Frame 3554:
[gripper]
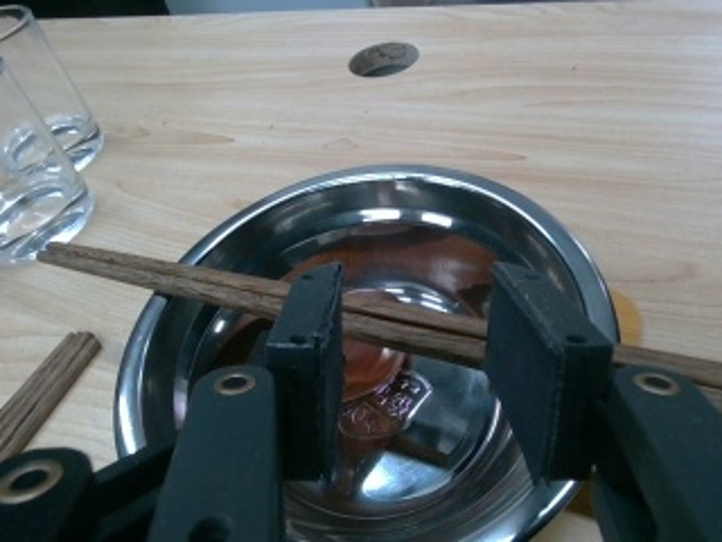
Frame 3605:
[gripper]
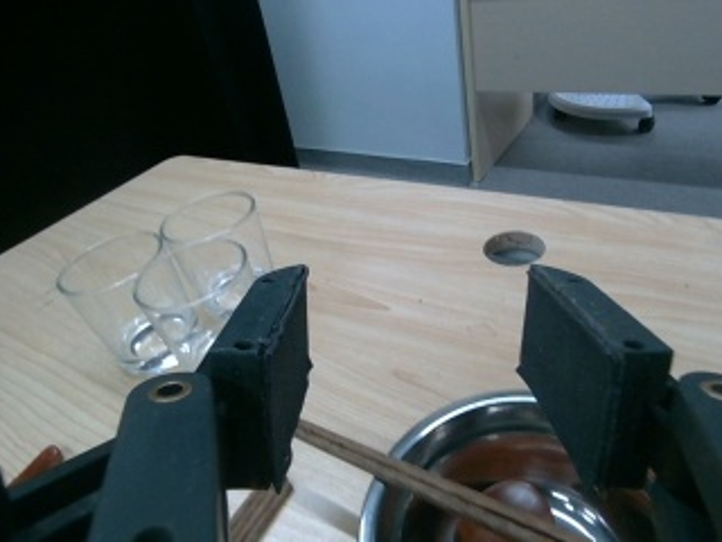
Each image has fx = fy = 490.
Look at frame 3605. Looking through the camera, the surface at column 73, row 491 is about 6.3 centimetres away.
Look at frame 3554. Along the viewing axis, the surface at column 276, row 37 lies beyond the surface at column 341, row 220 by 21.8 centimetres.
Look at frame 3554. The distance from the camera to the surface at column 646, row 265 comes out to 18.7 centimetres.
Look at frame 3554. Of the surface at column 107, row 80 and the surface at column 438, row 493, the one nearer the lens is the surface at column 438, row 493.
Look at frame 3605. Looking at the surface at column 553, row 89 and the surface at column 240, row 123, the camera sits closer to the surface at column 553, row 89.
